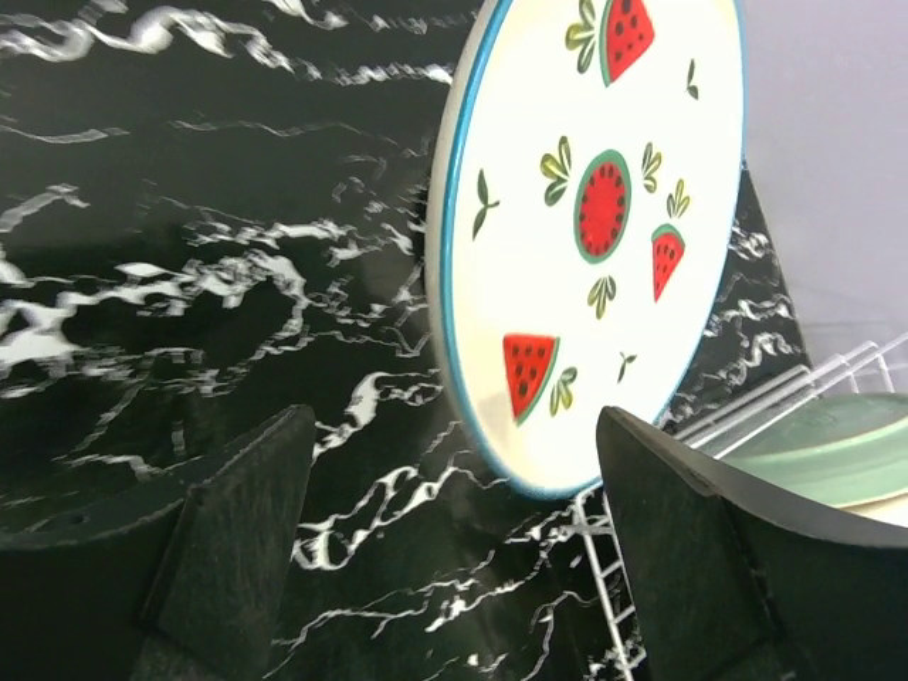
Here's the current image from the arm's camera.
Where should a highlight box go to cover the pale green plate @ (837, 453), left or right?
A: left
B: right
B
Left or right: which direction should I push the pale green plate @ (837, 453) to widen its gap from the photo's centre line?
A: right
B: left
A
